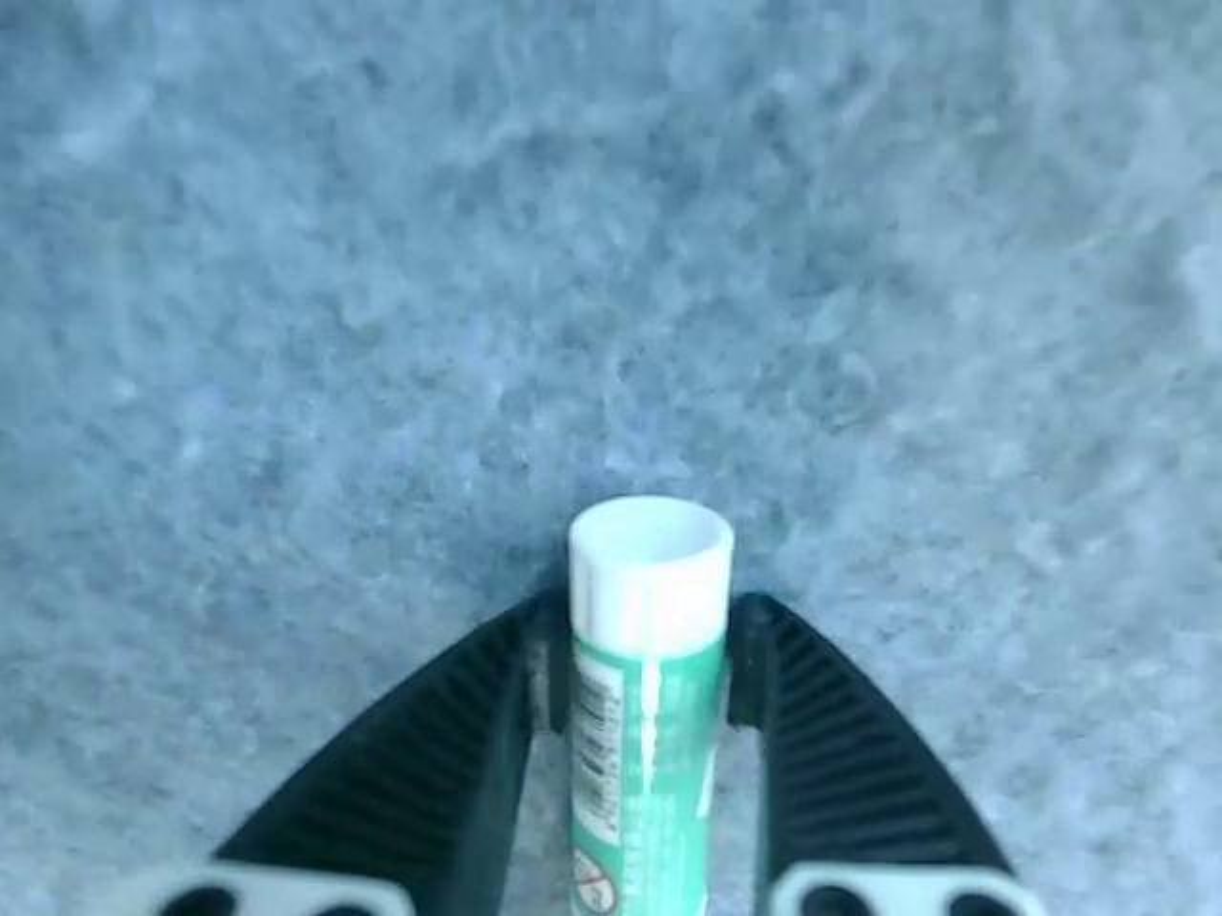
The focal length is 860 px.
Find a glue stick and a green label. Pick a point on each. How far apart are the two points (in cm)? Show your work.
Glue stick: pixel (646, 554), depth ≈ 10.0 cm
Green label: pixel (642, 726), depth ≈ 10.8 cm
Gap across the image ≈ 2.2 cm
Depth gap = 10.8 − 10.0 = 0.8 cm
Total distance = √(gap across the image² + depth gap²) = √(2.2² + 0.8²) = 2.3 cm
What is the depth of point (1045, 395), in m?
0.107
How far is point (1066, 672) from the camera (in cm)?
12.3
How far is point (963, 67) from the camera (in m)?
0.093
